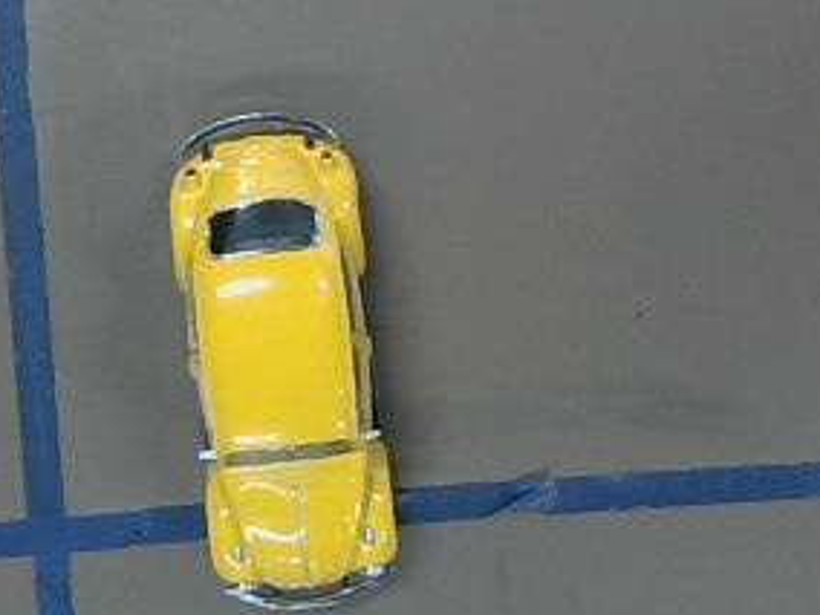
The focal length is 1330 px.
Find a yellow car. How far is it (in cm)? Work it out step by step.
Position in the image: (261, 200)
Endpoints: (253, 117), (308, 608)
Apparent span = √((308 − 253)² + (608 − 117)²) = 494 px
Physical span ≈ 13.1 cm
Depth = focal length × physical span / apparent span = 1330 × 13.1 / 494 = 35.3 cm
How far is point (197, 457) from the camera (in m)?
0.357
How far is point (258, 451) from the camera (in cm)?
32.1
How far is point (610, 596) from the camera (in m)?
0.362
